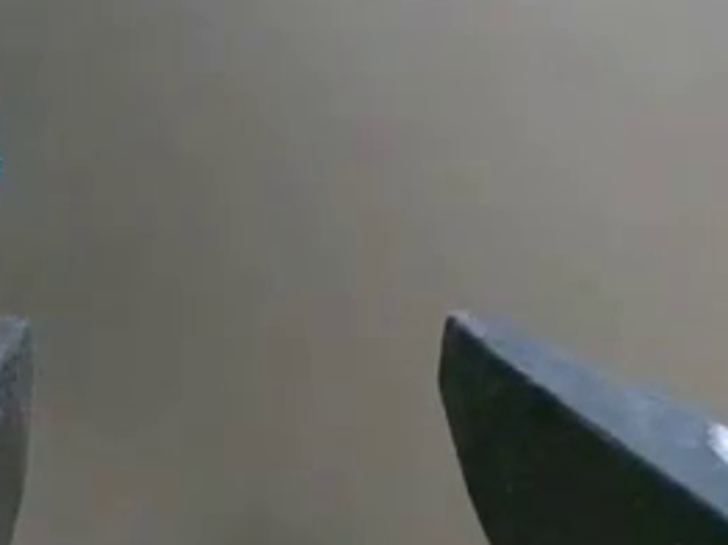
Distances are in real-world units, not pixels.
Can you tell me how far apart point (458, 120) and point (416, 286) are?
5.3 centimetres

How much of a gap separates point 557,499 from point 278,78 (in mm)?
202

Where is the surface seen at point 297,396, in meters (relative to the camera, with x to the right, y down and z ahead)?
(-0.020, 0.036, 0.270)

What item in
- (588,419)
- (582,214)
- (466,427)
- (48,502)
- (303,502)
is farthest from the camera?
(582,214)

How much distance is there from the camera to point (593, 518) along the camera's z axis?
0.08 metres

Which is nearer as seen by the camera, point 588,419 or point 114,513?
point 588,419

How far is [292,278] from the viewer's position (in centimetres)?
26.9

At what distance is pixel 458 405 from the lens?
10.8 cm

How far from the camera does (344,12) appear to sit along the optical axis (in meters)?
0.28

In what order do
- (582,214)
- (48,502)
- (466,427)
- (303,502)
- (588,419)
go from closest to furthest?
(588,419)
(466,427)
(48,502)
(303,502)
(582,214)

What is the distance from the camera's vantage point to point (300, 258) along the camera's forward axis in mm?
270

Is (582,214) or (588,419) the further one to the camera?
(582,214)

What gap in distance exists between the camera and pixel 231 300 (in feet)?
0.86

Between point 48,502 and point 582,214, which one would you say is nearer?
point 48,502

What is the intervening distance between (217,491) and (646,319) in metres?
0.14

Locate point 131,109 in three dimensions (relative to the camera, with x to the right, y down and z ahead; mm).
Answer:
(-67, -48, 254)

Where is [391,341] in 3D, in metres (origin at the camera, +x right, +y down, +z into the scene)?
(0.007, 0.020, 0.279)

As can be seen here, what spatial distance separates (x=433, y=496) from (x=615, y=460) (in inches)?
8.29

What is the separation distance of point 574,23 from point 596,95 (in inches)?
0.94

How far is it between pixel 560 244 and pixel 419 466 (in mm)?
81

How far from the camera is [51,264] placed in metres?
0.25

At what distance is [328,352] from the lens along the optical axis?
0.895ft

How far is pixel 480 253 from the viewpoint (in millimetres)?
289
